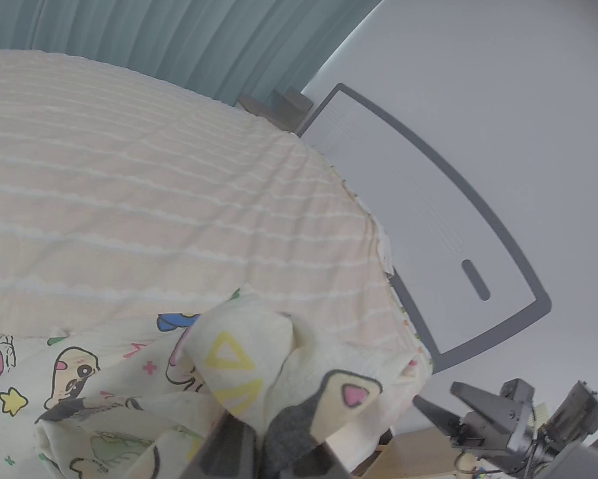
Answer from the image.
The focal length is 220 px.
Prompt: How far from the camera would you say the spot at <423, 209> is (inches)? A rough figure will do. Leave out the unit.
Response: 33

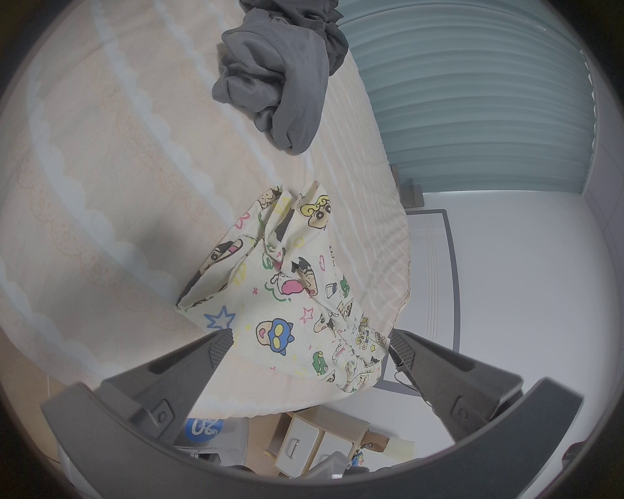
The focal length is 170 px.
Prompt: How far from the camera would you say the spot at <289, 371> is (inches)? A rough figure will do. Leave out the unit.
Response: 7

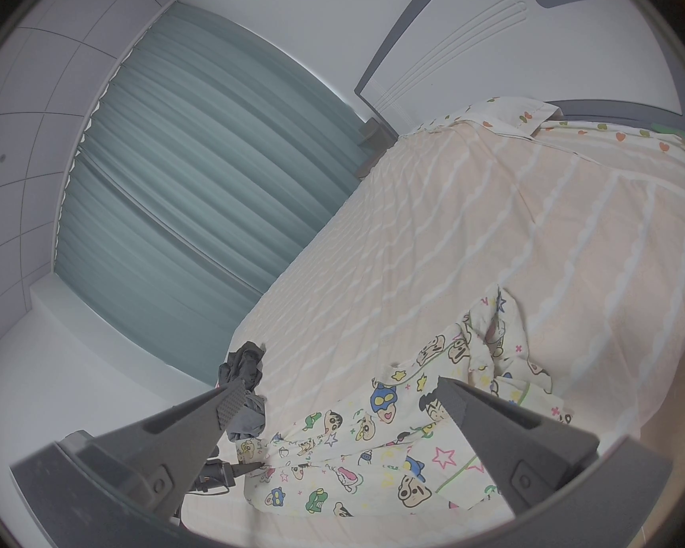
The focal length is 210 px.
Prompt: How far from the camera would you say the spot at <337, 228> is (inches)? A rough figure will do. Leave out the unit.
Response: 43

